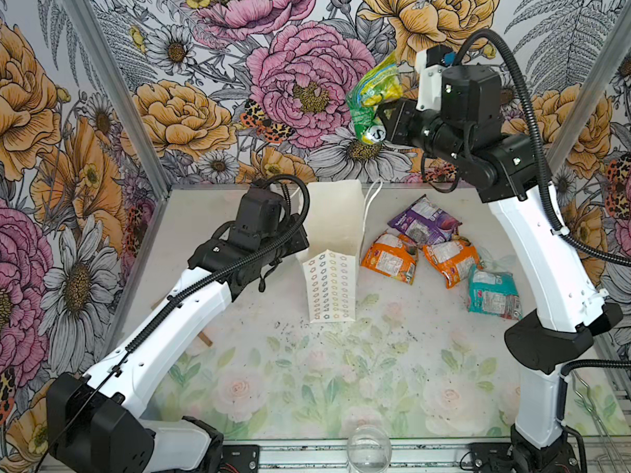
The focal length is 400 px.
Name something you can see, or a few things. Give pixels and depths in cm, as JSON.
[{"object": "clear plastic cup", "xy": [369, 449], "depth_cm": 78.6}, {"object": "teal snack packet", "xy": [487, 293], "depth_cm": 95.0}, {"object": "aluminium front rail", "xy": [604, 462], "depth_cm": 77.2}, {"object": "purple snack packet", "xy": [425, 222], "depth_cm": 105.4}, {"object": "metal tongs", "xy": [607, 464], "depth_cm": 76.4}]
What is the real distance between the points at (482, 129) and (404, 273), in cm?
58.6
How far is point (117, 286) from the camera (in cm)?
103.1
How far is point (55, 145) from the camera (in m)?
0.795
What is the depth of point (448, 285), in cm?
99.6
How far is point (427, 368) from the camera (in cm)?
88.1
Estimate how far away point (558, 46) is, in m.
0.947
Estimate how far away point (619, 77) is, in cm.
93.7
